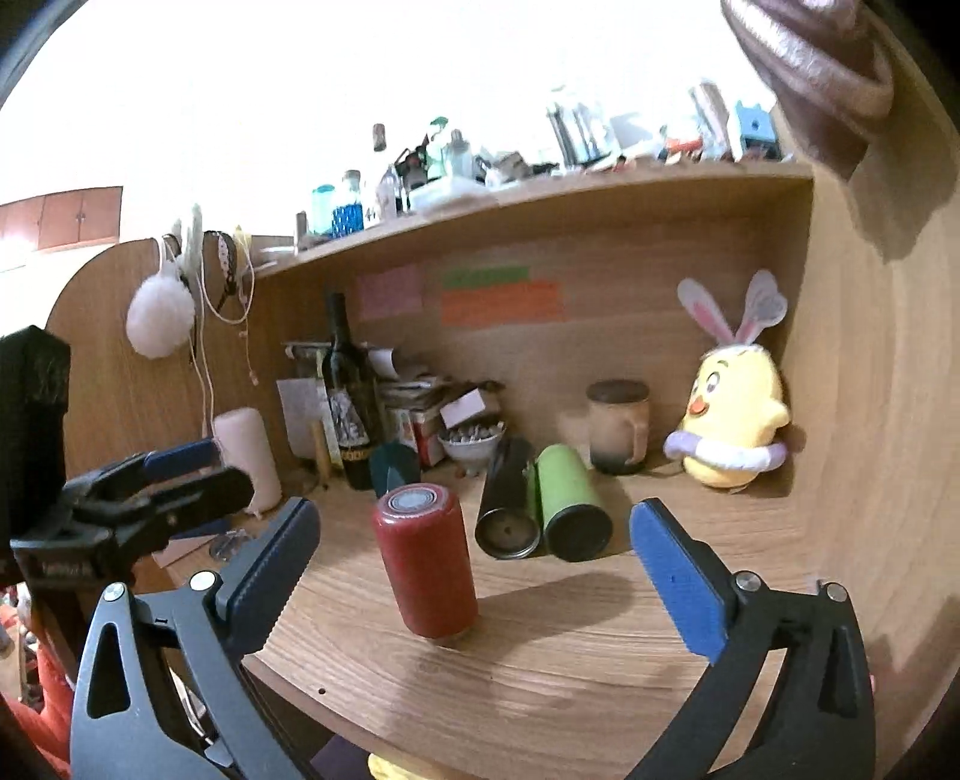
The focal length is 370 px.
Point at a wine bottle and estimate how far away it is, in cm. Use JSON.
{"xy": [348, 375], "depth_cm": 51.0}
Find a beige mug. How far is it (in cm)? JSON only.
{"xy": [618, 402], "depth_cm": 45.6}
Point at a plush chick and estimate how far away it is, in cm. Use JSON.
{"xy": [735, 404], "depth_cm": 33.9}
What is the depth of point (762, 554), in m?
0.258
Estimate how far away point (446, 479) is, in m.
0.559
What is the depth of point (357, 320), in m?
0.710
